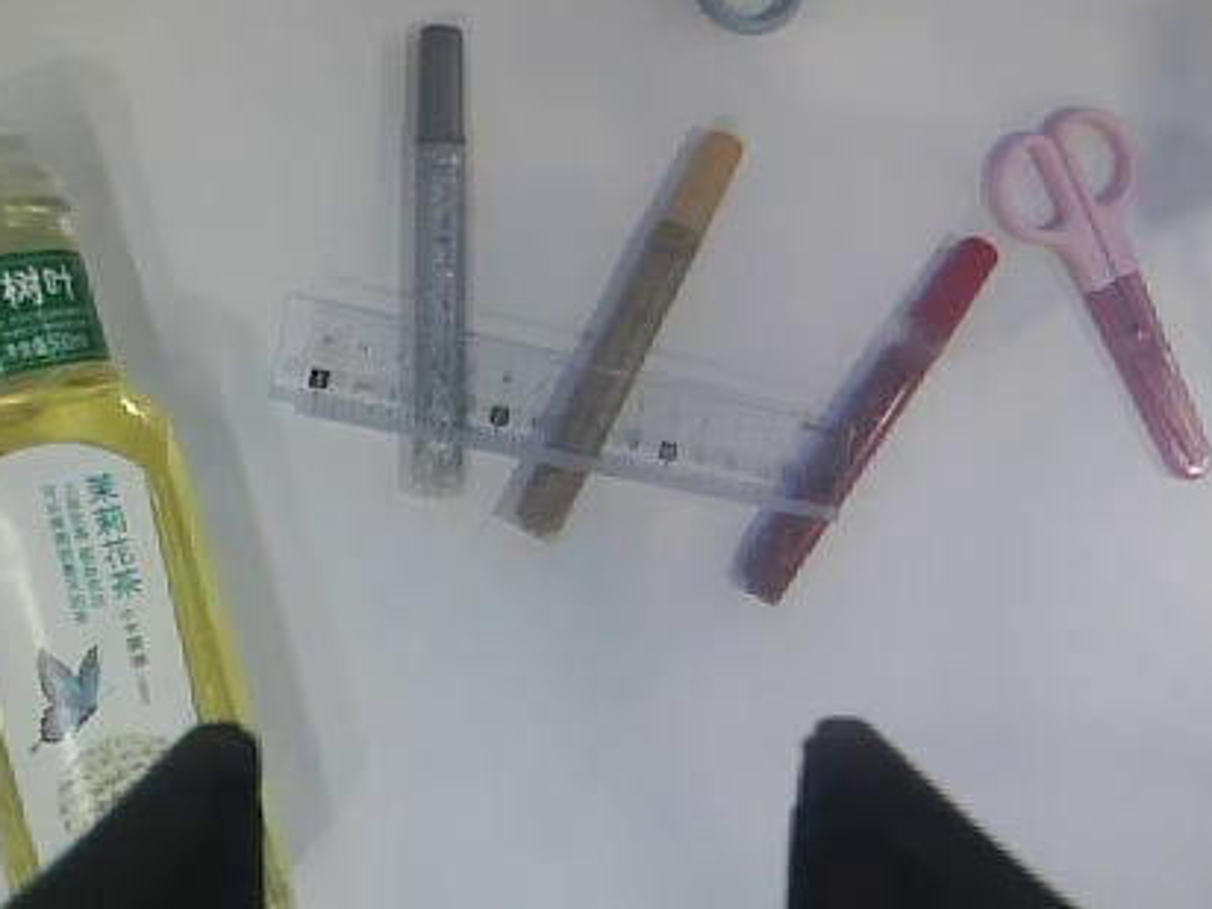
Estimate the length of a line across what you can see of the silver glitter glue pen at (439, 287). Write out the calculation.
True span ≈ 12.9 cm
Endpoints: (439, 27), (439, 492)
Apparent span = 492 − 27 = 465 px
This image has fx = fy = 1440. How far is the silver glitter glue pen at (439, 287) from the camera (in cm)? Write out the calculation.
Depth = focal length × true span ÷ apparent span = 1440 × 12.9 ÷ 465 = 39.9 cm
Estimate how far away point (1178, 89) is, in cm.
47.5
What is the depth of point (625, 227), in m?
0.424
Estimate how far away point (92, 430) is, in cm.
32.8
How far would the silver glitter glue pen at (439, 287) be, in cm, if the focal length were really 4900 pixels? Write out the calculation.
Depth = focal length × true span ÷ apparent span = 4900 × 12.9 ÷ 465 = 135.9 cm
